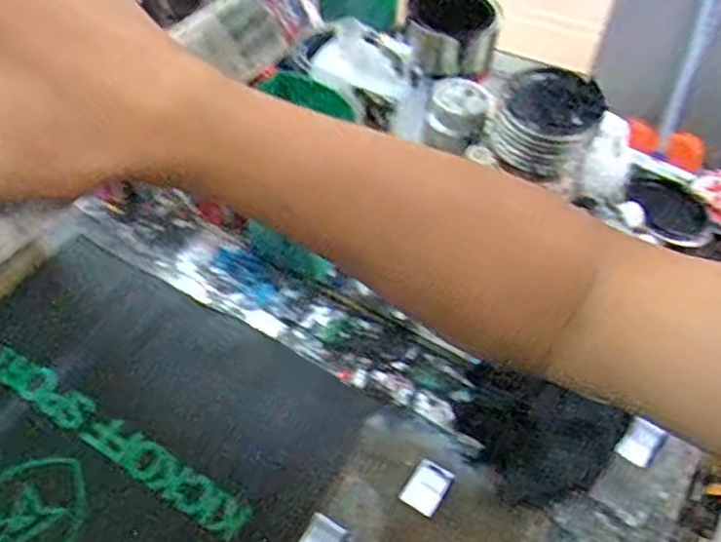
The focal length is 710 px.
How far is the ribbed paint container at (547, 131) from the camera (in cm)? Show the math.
Edges: (571, 70), (523, 177)
Real span ≈ 12.2 cm
Apparent span = √((571 − 523)² + (177 − 70)²) = 117 px
Depth = focal length × real span ÷ apparent span = 710 × 12.2 ÷ 117 = 74.0 cm
